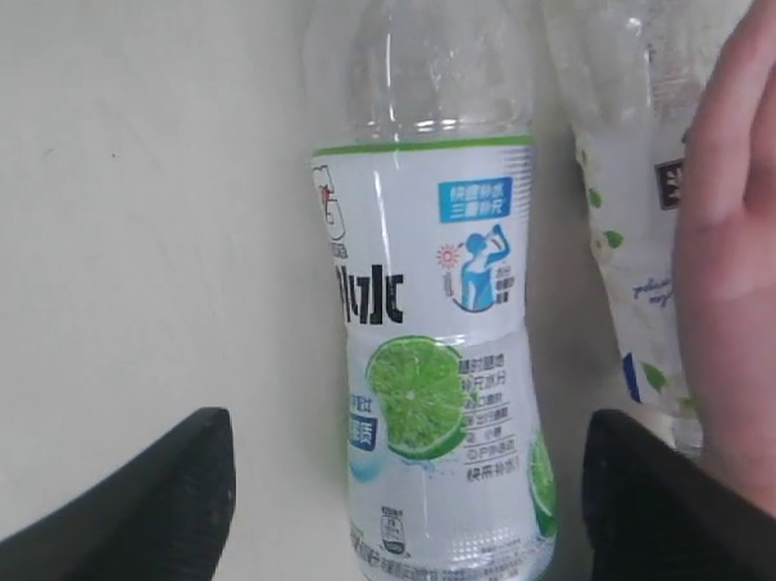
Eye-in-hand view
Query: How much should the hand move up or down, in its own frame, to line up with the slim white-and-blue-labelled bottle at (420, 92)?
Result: Up by 6.1cm
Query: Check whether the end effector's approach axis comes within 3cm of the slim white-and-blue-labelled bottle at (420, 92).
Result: Nope
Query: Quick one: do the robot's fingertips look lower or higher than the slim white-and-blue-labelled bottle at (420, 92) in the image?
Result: Lower
